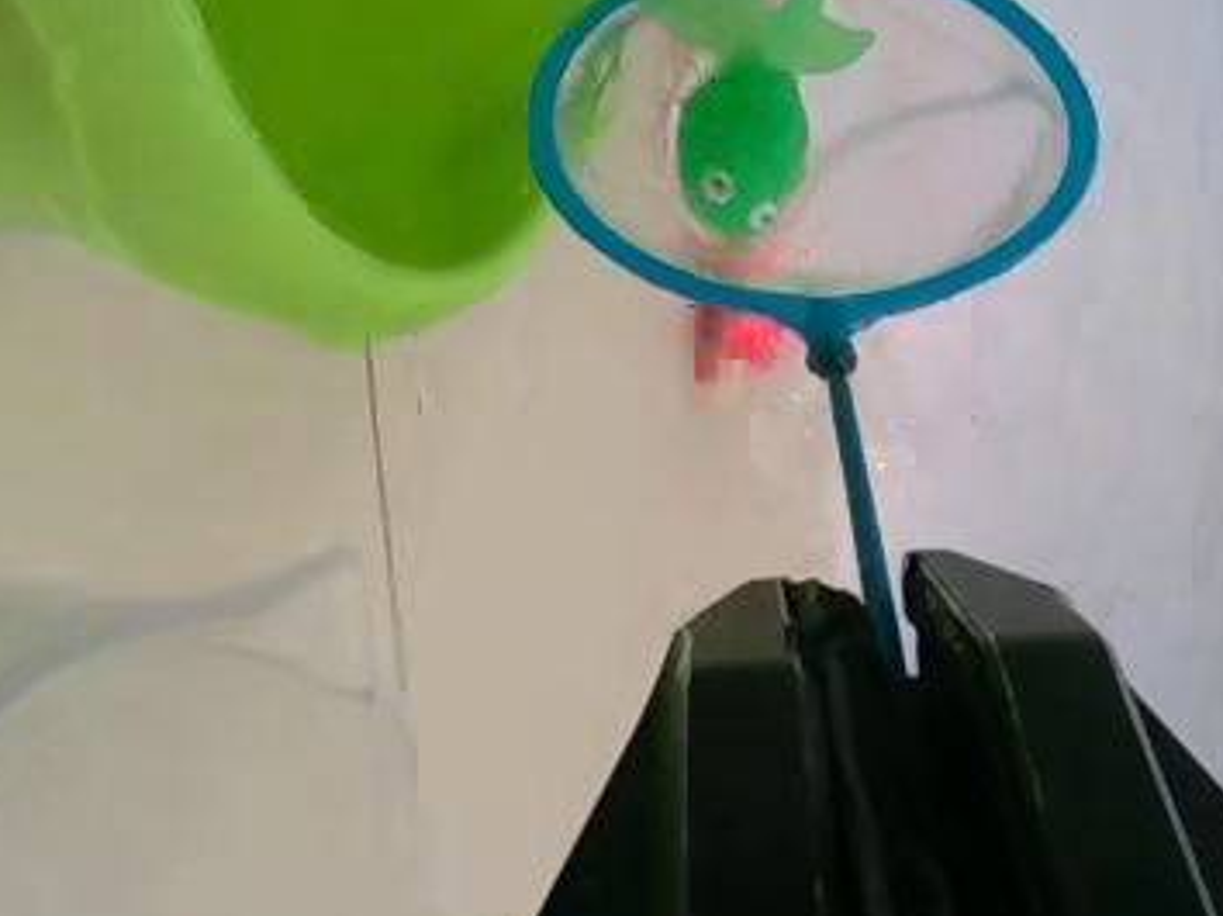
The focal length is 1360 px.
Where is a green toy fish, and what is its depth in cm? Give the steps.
Pixel: (744, 139)
Endpoints: (687, 93), (862, 52)
Apparent size = √((862 − 687)² + (93 − 52)²) = 180 px
True size ≈ 2.4 cm
Distance from the camera = focal length × true size ÷ apparent size = 1360 × 2.4 ÷ 180 = 18.1 cm
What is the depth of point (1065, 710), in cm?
6.7
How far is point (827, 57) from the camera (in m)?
0.176
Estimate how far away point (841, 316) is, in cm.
16.7
